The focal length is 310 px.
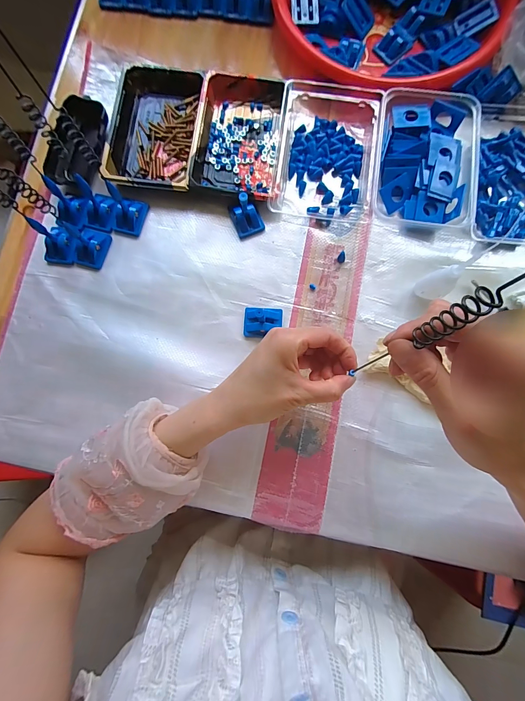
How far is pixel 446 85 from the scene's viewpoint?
0.37 m

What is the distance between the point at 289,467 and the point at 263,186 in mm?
343

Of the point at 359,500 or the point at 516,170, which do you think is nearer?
the point at 359,500

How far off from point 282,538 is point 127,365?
1.003 ft

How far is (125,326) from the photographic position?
0.38 m

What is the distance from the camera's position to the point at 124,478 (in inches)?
10.31

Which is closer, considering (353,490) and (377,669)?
(377,669)

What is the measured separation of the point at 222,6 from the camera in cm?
44.6

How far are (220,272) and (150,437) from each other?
206 mm

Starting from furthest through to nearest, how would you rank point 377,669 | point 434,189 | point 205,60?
1. point 205,60
2. point 434,189
3. point 377,669

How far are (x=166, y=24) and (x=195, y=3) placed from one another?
4.8cm

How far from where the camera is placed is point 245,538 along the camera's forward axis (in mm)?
406

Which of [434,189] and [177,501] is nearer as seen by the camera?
[177,501]

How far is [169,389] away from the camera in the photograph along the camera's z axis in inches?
13.99

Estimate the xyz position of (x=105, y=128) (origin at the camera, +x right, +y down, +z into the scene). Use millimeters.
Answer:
(-195, -276, 406)

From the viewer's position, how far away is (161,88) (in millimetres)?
443

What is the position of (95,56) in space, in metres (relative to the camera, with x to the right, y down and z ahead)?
(-0.222, -0.392, 0.439)

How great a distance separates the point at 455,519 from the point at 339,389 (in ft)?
0.69

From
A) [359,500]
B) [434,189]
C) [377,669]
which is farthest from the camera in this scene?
[434,189]

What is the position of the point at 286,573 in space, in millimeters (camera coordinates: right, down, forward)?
(30, 270, 371)

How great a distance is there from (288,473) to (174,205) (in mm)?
351

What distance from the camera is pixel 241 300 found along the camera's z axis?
37.8cm

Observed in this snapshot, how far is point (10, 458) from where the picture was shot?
35.7cm
